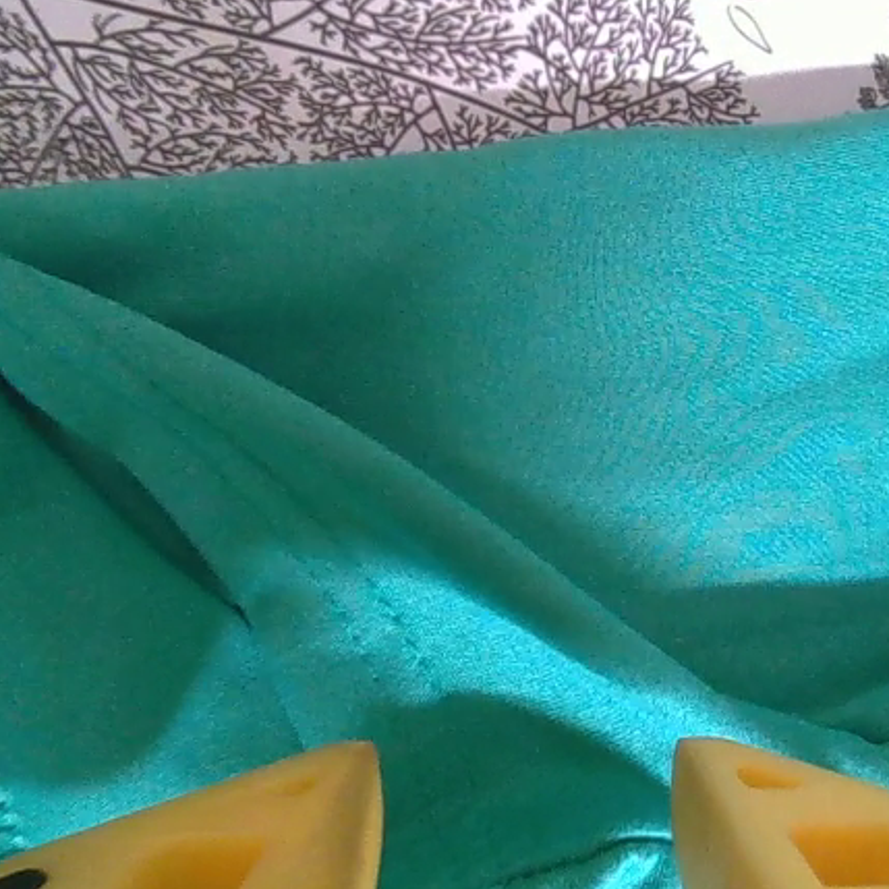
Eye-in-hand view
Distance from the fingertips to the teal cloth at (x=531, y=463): 1.9 inches.
